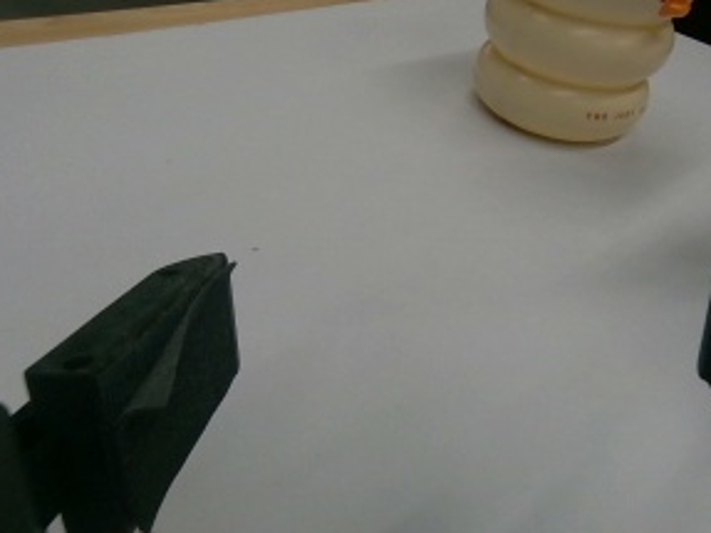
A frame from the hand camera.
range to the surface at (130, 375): 6.8 cm
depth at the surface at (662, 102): 34.1 cm
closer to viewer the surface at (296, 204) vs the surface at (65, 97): The surface at (296, 204)
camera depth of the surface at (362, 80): 33.0 cm
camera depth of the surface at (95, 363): 6.4 cm
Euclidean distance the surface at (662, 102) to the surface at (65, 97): 35.8 cm
